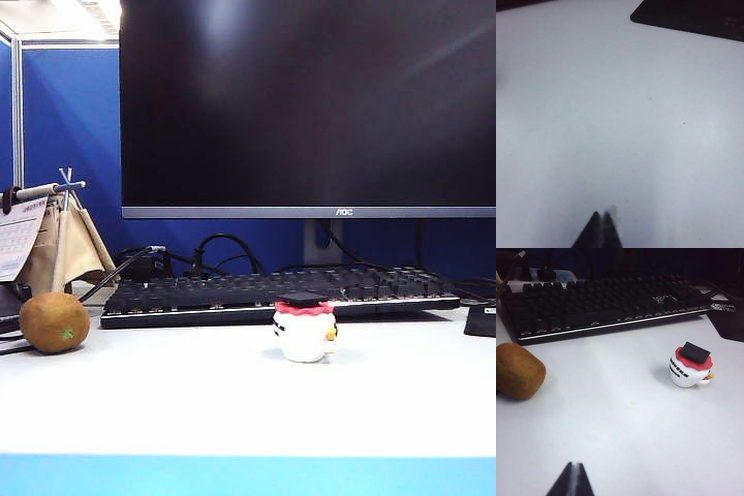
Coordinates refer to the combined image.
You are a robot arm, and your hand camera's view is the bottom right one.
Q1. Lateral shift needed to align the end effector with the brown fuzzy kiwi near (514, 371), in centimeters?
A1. Should be 8.2 centimeters to the left.

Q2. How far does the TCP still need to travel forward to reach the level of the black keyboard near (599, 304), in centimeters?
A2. 36.3 centimeters in the pointing direction.

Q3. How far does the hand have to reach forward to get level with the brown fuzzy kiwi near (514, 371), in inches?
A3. Still 6.1 inches.

